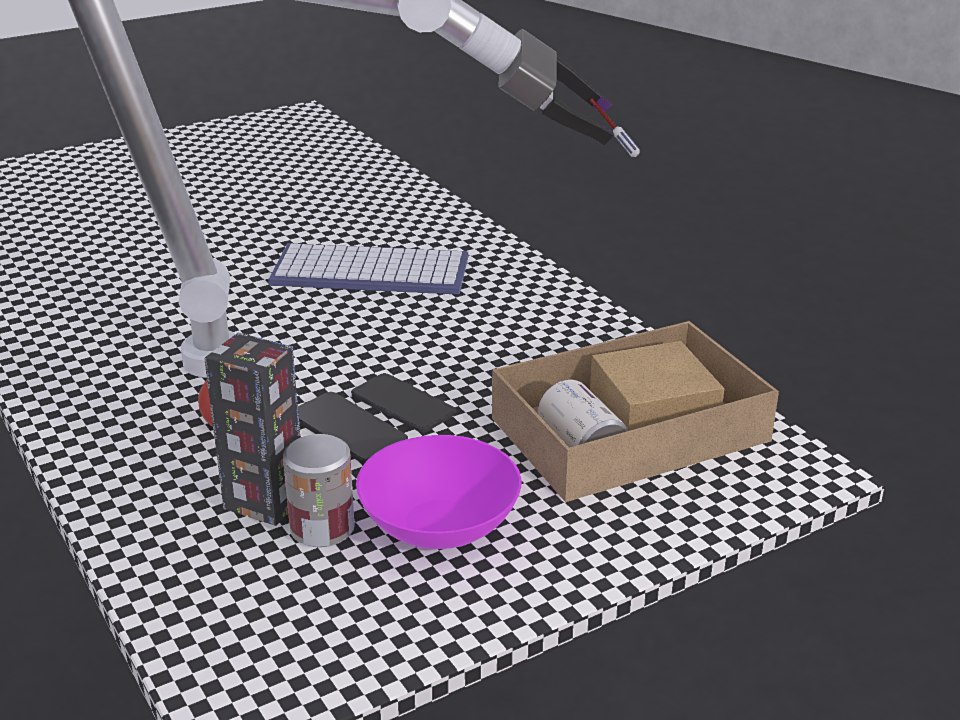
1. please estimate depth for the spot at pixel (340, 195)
Estimated at 2.28 m.
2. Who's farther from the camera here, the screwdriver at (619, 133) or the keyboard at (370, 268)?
Farther: the keyboard
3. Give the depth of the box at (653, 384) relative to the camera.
It's 1.58 m away.
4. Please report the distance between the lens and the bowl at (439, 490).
1.50 m or so.
